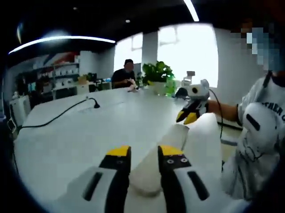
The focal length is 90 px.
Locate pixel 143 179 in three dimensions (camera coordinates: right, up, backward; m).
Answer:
(-0.003, -0.133, -0.129)

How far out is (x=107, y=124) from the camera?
319 millimetres

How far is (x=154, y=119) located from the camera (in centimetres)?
38.7

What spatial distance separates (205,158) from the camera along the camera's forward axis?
6.61 inches

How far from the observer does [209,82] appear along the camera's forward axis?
6.205 ft

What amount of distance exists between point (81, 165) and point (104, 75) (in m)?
5.120

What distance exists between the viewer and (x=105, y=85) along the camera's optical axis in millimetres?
2960

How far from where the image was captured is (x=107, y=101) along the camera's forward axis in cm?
62.8

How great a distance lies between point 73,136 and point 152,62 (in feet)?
9.697

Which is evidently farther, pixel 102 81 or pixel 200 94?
pixel 102 81

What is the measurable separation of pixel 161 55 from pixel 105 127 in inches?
111.03

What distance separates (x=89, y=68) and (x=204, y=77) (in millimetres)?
5096

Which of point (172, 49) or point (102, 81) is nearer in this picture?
point (172, 49)

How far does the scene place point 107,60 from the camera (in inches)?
162.49

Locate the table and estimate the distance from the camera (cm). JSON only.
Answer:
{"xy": [80, 133], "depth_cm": 24.2}

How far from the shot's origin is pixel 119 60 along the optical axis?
3646 millimetres

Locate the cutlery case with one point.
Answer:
(156, 163)

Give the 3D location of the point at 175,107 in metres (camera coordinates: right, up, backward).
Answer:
(0.186, -0.009, -0.563)

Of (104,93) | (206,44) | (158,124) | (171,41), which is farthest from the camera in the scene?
(171,41)
